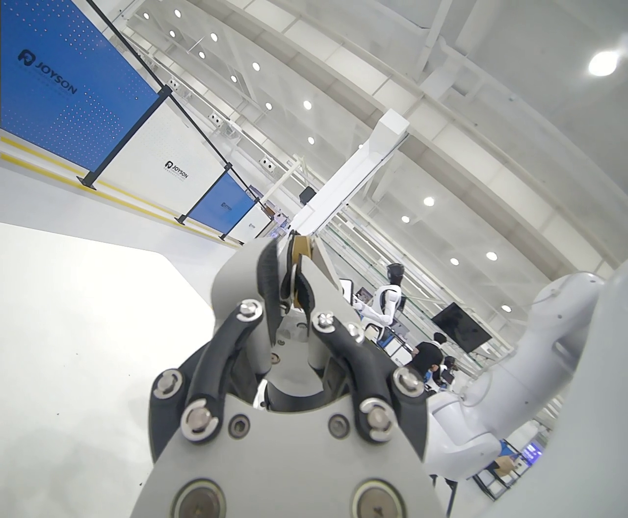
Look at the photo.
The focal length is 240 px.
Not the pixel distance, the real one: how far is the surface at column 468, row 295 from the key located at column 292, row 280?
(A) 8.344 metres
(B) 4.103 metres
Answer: (A)
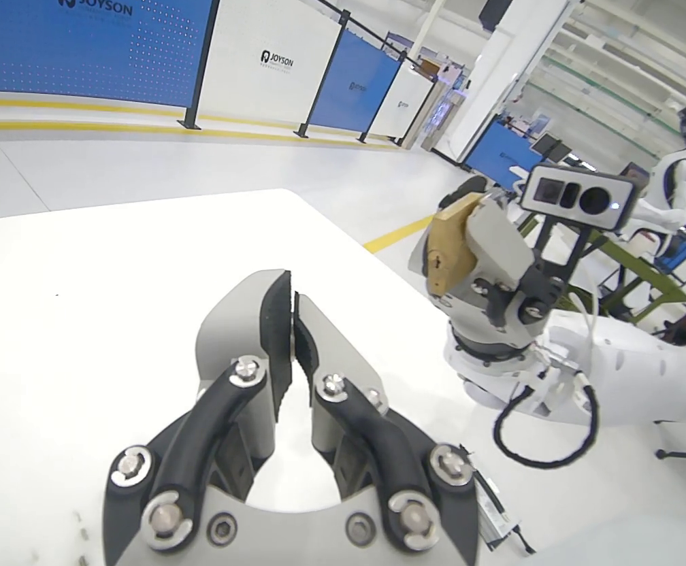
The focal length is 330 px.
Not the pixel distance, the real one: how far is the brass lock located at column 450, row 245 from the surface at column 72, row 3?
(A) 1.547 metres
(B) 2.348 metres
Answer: (B)
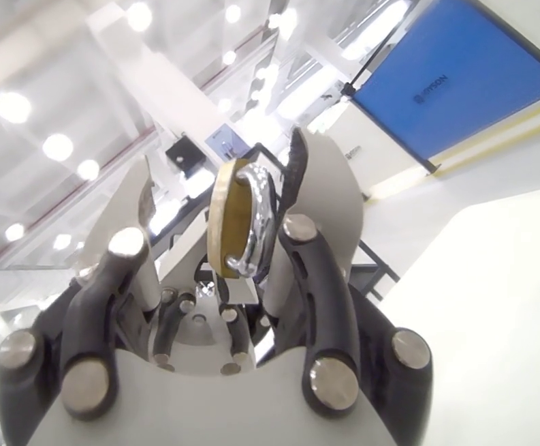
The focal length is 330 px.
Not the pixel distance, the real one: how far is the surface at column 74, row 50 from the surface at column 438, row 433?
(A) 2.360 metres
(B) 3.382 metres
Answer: (B)
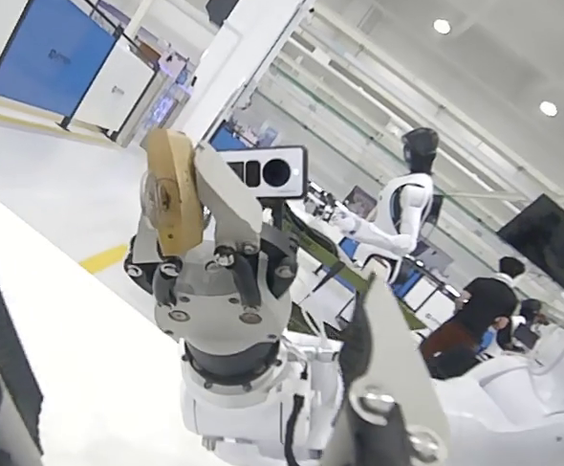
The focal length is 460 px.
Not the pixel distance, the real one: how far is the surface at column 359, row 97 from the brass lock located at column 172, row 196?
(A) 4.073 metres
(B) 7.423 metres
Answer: (B)
